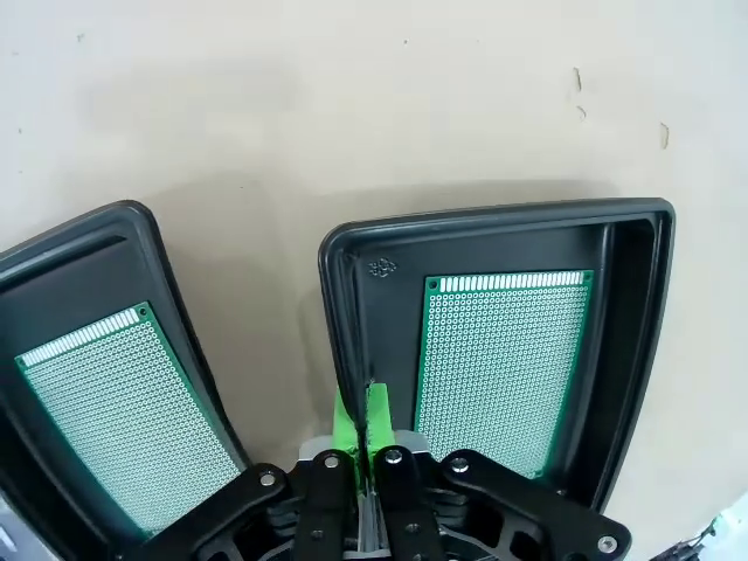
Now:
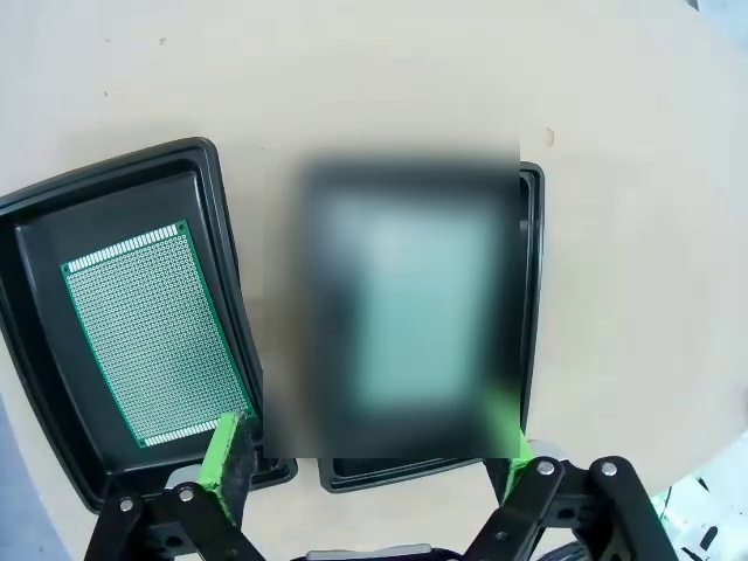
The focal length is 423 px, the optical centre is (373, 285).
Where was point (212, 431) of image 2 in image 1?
hidden
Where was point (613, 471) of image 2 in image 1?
on the gripper
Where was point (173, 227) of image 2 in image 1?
[133, 312]
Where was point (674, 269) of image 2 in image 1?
out of view
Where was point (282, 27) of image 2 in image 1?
out of view
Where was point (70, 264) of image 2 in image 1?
[26, 357]
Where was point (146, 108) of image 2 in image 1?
[75, 148]
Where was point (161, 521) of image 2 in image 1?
on the gripper
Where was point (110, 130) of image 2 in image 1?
[37, 184]
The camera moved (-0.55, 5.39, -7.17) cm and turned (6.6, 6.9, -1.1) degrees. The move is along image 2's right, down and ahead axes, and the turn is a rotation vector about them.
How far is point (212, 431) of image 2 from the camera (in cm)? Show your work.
Match in image 1: hidden, so can't triangulate
Estimated depth ≈ 23.2 cm
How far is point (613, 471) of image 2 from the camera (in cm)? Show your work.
Match in image 1: it moves with the camera, so can't triangulate
Estimated depth ≈ 8.6 cm
